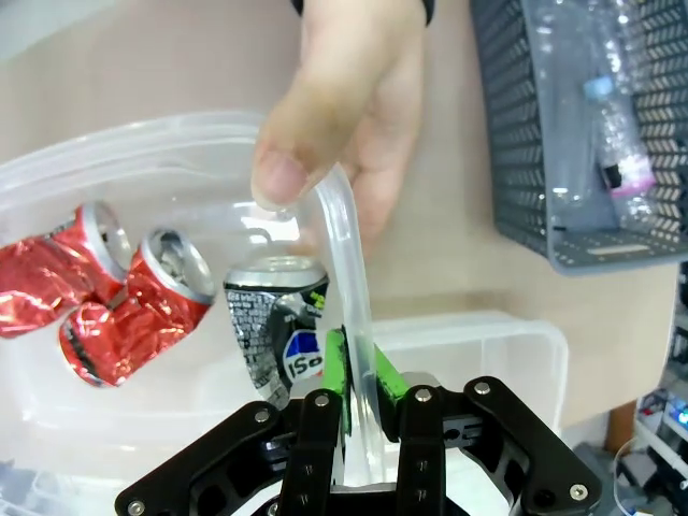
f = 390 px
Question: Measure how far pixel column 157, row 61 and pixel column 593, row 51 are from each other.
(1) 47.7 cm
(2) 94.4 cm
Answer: (1)

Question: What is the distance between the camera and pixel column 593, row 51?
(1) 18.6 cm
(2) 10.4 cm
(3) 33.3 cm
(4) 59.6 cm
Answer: (3)

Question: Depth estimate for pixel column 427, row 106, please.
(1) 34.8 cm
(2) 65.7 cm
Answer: (1)

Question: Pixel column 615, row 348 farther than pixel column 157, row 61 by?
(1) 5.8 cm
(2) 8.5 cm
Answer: (2)

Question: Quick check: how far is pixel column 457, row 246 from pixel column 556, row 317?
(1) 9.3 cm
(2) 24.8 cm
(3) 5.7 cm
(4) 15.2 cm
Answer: (4)

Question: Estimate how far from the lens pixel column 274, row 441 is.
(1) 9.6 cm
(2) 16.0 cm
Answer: (1)

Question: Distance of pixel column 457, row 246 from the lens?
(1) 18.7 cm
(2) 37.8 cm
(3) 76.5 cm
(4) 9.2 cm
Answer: (2)

